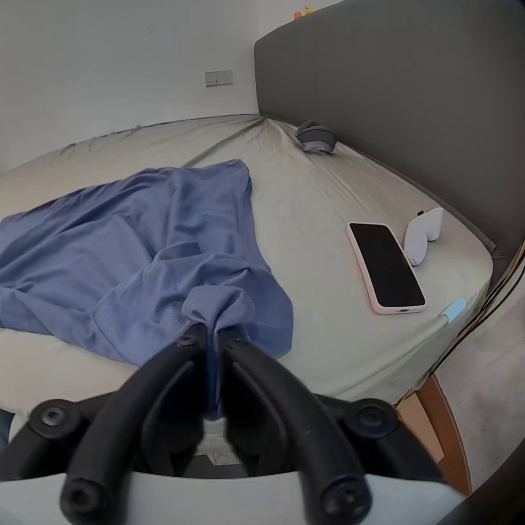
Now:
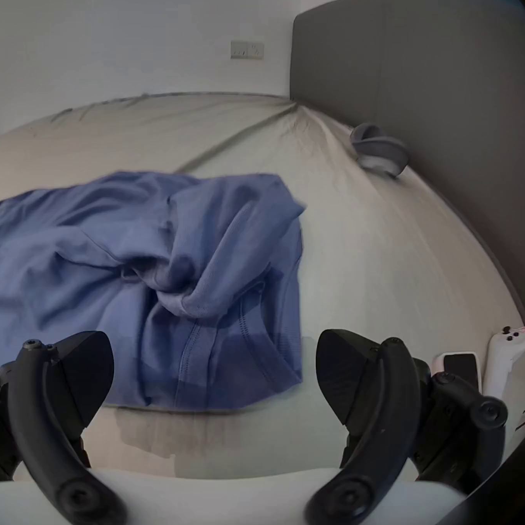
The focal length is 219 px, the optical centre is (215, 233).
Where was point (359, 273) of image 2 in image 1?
[288, 195]
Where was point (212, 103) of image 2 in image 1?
[196, 127]
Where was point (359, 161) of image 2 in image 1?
[302, 148]
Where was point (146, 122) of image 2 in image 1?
[148, 146]
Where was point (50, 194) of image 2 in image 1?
[101, 187]
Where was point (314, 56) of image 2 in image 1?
[272, 76]
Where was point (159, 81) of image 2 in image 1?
[149, 114]
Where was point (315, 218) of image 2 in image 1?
[263, 178]
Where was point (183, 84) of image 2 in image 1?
[169, 114]
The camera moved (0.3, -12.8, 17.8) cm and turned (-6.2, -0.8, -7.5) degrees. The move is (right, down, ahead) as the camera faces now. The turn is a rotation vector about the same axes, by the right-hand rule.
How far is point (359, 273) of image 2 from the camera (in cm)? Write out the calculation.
Same point in image 1: (288, 195)
Lens distortion: too large to triangulate
Depth by eye ≈ 18.4 cm
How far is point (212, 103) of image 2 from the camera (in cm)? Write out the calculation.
Same point in image 1: (196, 127)
Lens distortion: too large to triangulate
Depth by eye ≈ 75.3 cm
